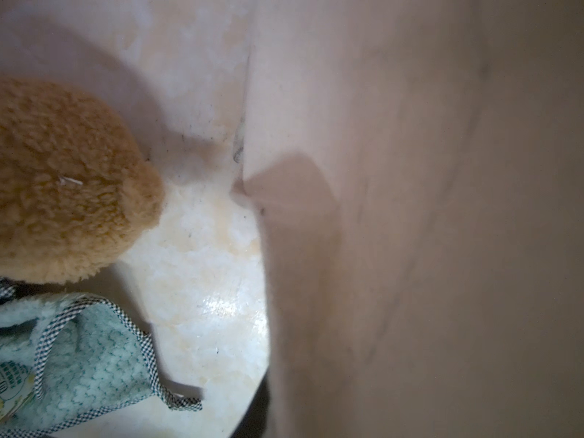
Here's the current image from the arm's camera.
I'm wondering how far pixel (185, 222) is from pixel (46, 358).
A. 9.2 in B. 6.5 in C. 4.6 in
C. 4.6 in
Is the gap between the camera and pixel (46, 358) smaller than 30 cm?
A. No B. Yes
B. Yes
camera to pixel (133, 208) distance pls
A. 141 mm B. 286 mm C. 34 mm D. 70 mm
A. 141 mm
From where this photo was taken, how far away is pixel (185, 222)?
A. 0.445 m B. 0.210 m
B. 0.210 m
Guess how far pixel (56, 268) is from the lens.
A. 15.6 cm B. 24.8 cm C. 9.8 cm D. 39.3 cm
A. 15.6 cm
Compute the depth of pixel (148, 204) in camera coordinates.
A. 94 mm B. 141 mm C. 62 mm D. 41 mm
B. 141 mm
